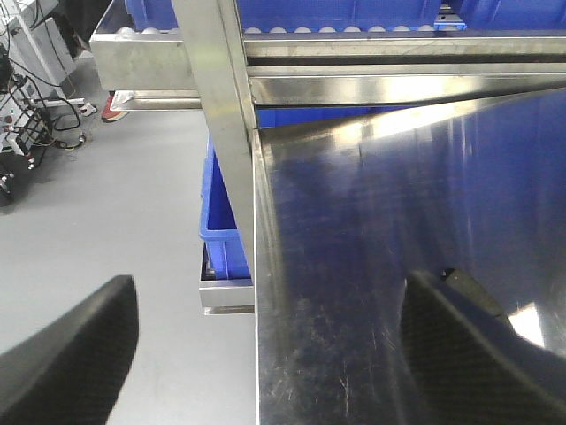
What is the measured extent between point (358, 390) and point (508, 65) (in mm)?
488

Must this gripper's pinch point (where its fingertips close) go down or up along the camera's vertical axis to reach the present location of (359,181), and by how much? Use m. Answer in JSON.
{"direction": "up", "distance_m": 0.044}

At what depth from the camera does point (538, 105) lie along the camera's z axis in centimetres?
56.3

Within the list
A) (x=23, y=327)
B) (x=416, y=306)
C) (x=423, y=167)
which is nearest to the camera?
(x=416, y=306)

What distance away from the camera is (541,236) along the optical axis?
0.413 m

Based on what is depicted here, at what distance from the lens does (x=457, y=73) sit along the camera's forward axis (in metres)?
0.577

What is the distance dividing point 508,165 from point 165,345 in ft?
3.604

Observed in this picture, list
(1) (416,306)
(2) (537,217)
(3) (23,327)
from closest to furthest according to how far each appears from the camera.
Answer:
(1) (416,306), (2) (537,217), (3) (23,327)

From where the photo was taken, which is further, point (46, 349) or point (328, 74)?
point (328, 74)

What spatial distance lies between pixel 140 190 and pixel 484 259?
1.543 meters

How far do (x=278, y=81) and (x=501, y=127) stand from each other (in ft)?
0.927

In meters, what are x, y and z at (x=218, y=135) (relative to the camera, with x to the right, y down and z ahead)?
(-0.073, -0.079, 0.589)

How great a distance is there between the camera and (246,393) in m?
1.161

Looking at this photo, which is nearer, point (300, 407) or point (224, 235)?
point (300, 407)

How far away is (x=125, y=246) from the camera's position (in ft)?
5.150

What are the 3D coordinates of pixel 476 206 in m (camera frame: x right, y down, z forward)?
(0.209, 0.014, 0.450)

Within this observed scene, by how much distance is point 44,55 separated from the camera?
2051 millimetres

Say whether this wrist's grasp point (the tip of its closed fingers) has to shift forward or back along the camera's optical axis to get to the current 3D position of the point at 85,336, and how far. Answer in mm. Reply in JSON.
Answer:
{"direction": "back", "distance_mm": 32}

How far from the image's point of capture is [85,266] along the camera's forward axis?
1.533 m

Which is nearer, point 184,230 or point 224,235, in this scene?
point 224,235

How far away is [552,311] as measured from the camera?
0.358 metres

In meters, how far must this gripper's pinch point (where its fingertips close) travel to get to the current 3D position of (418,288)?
0.038

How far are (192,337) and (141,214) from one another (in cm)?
57.1

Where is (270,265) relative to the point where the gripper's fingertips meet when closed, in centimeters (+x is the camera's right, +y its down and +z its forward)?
(-0.3, 4.0, 30.7)

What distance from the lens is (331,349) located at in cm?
35.6

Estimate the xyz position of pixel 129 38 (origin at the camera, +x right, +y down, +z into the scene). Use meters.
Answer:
(-0.182, -0.197, 0.558)

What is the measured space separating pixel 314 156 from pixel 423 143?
0.435ft
